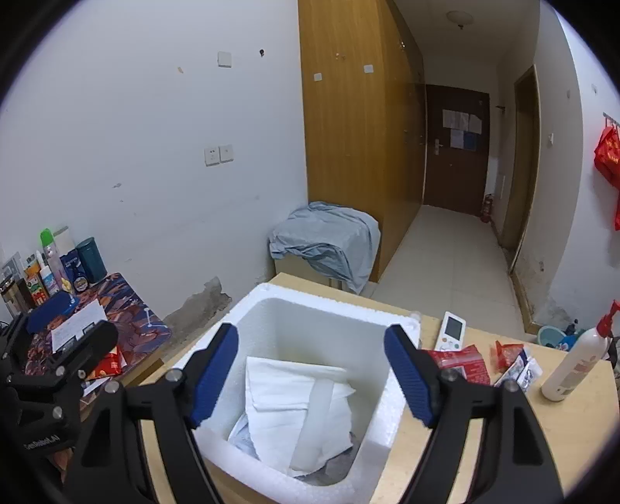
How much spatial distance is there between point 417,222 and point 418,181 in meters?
0.547

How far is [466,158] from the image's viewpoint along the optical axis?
2821mm

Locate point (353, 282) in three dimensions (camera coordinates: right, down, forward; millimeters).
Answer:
(260, 107, 1406)

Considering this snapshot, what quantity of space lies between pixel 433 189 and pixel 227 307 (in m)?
3.534

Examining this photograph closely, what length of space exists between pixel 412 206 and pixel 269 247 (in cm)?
195.9

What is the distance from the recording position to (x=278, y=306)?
0.801 feet

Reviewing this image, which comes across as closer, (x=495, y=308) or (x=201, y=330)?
(x=201, y=330)

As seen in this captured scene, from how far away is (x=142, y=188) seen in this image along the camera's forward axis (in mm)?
733

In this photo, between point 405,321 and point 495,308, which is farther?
point 495,308

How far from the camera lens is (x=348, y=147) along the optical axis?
55.42 inches

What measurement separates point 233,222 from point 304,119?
3.010 ft

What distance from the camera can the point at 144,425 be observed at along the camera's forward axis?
229 mm

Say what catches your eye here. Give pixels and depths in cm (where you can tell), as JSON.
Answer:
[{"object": "white pump bottle", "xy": [573, 365]}, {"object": "white foam box", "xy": [376, 318], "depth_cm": 20.5}, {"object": "pale translucent foam strip", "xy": [313, 422], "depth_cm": 20.7}, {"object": "remote", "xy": [452, 330], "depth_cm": 35.3}]

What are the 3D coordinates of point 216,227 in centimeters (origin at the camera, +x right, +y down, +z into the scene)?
(-47.4, -18.6, 112.7)

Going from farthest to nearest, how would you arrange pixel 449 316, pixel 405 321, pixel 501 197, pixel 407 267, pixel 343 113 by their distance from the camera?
pixel 501 197 > pixel 407 267 > pixel 343 113 > pixel 449 316 > pixel 405 321

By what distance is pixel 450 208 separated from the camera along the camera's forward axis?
131.22 inches

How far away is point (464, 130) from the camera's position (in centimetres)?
262.3

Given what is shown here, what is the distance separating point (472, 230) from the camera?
8.683ft
